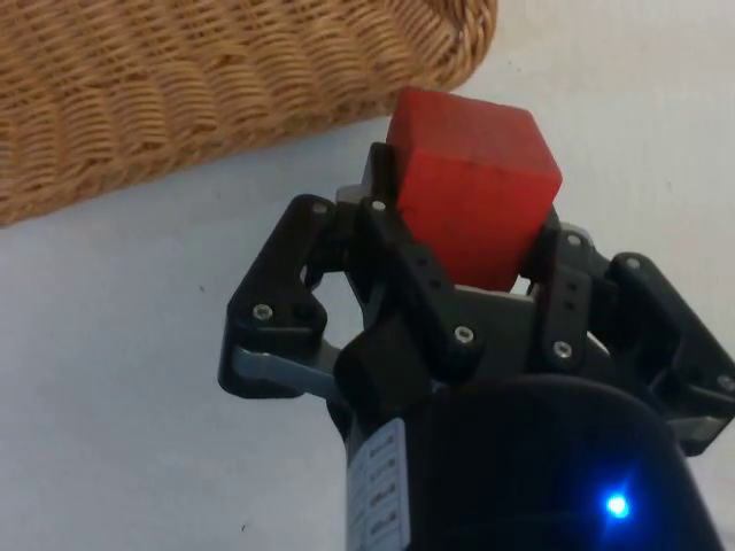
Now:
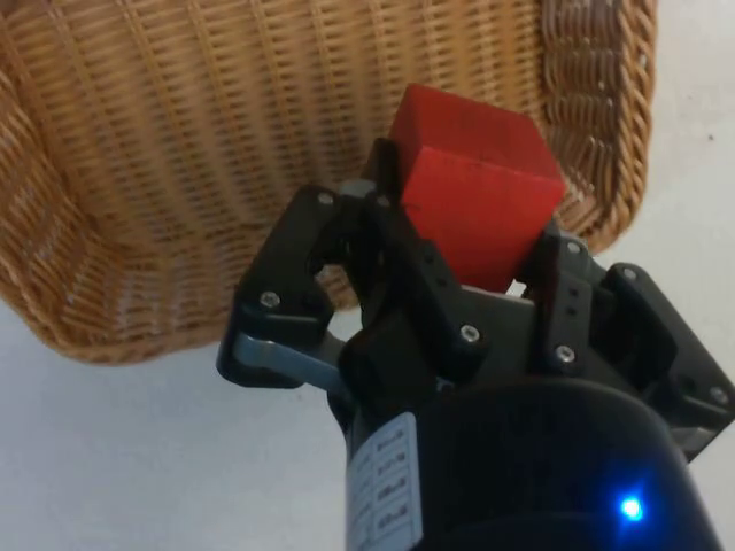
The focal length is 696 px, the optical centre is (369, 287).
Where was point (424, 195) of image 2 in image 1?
moved
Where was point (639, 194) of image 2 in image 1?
[489, 12]
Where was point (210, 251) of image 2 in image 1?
[60, 115]
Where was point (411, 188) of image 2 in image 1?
moved
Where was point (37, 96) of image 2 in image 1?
out of view
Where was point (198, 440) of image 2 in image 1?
[104, 338]
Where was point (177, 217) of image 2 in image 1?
[20, 79]
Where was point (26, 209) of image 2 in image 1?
out of view
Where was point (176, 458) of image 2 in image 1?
[86, 358]
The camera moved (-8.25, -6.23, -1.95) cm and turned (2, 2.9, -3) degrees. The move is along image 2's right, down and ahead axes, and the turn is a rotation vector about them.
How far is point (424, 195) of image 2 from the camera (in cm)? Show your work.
In image 1: it moved, so can't triangulate
Depth by eye ≈ 19.6 cm
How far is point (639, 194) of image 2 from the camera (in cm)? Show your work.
In image 1: (489, 12)
Lens distortion: small
Corrected for the turn = (489, 12) rotated by (-2, -2.9, 3) degrees = (465, 47)
Parallax in x = 465 − 639 = -174 px
Pixels from centre = 465 − 369 = 96 px
Depth = (focal length × move right − pixels from centre × move ahead) / parallax = (696 × (-8.25) − 96 × (-1.95)) / (-174) = (-5742 − (-187.2)) / (-174) = -5554.8 / (-174) = 31.9 cm
